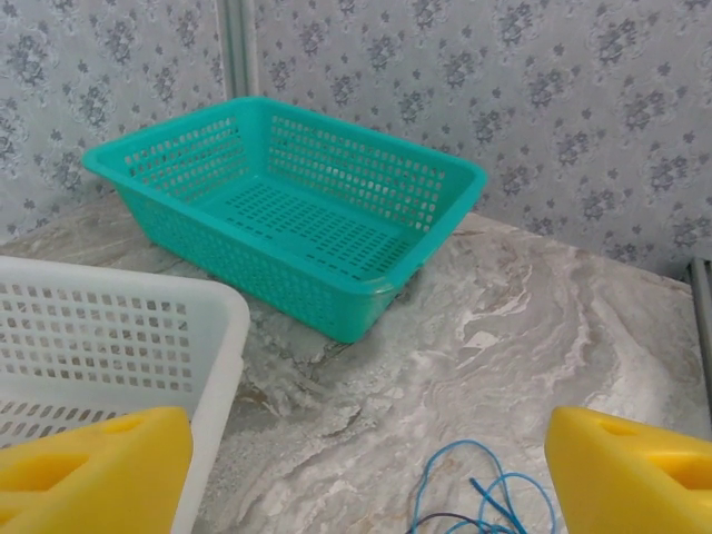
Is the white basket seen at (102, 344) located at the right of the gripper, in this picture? No
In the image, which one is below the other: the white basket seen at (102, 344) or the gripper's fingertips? The gripper's fingertips
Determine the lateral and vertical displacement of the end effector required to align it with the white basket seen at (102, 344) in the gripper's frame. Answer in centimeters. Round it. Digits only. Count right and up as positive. -20, -12
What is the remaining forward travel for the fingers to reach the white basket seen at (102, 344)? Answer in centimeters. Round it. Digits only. 20
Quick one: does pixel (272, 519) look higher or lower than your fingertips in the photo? Lower
